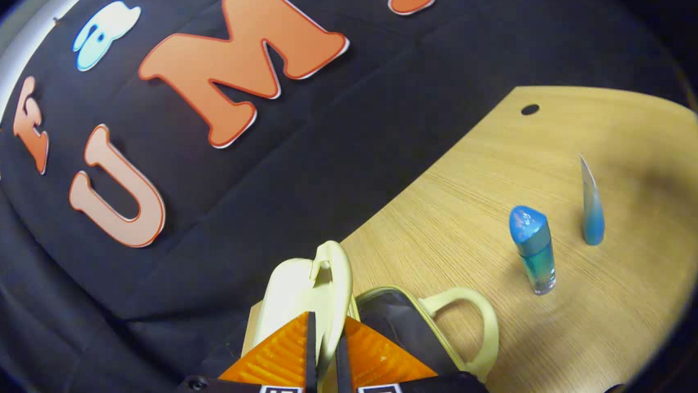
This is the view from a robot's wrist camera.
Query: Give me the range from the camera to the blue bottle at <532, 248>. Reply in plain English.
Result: Depth: 20.3 centimeters.
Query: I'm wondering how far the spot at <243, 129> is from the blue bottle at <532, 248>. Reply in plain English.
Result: approx 57.7 centimeters
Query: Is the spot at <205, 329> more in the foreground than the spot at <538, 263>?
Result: no
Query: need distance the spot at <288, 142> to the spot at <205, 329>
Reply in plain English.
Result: It's about 79.7 centimeters.
